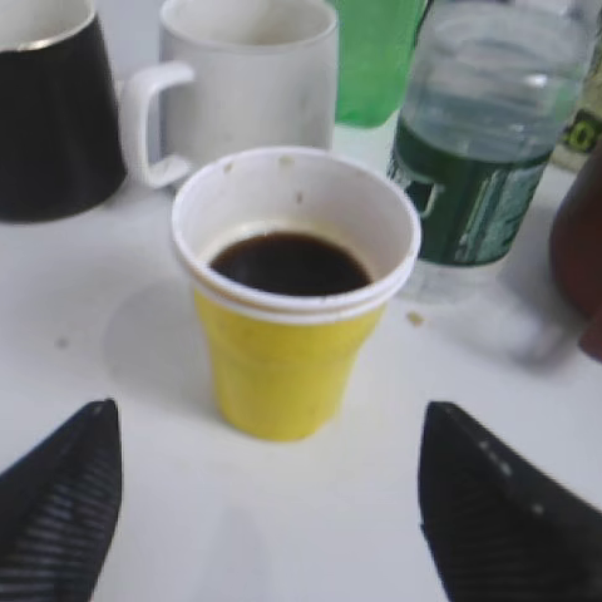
Query: Which is the closer one to the gripper tips, the cup at (284,351) or the coffee?
Result: the cup
Query: 8cm forward along the gripper axis — would that still leave it short of the bottle at (498,72)? Reply YES or NO.
Result: YES
Query: Gripper-to-bottle at (498,72) alignment offset, please. Roughly is fine.
Result: right: 8cm; up: 7cm
